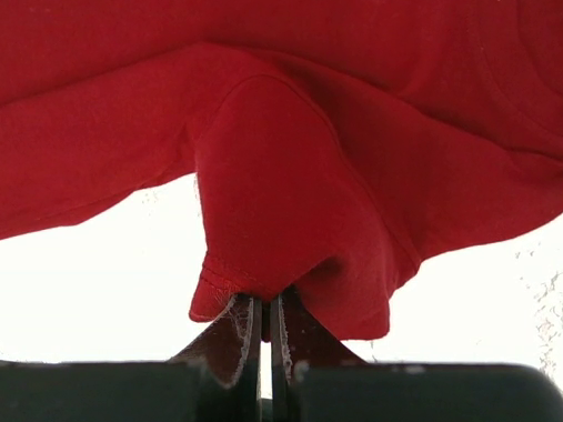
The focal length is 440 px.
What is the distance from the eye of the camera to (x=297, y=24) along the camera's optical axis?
24.0 cm

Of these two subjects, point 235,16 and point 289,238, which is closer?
point 289,238

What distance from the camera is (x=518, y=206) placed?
0.254 metres

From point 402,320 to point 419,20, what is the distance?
184mm

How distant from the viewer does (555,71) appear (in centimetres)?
23.2

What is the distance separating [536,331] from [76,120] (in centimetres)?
32.2

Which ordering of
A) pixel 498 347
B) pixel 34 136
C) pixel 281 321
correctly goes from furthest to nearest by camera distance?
1. pixel 498 347
2. pixel 34 136
3. pixel 281 321

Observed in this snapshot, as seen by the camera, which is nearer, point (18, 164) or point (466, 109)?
point (466, 109)

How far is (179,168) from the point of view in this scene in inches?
10.55

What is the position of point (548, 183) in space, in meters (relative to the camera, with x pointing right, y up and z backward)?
(0.153, 0.016, -0.251)

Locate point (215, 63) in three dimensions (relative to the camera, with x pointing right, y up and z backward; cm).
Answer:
(-3.7, 8.3, -24.6)

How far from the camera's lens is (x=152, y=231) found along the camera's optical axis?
0.291 m

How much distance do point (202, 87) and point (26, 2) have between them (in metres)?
0.111

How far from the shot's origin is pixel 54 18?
0.246 metres

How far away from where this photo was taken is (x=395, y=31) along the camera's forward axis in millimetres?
235

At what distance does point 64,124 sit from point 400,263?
0.729 ft

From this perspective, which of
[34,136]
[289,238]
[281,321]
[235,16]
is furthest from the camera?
[34,136]

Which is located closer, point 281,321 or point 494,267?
point 281,321

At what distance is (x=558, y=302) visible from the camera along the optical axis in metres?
0.276

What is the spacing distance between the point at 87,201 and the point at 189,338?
0.121 metres

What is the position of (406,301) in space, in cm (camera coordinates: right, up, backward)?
(8.3, -6.0, -28.7)

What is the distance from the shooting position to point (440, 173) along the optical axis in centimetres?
25.6

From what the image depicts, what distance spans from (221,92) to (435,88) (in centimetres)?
12.0
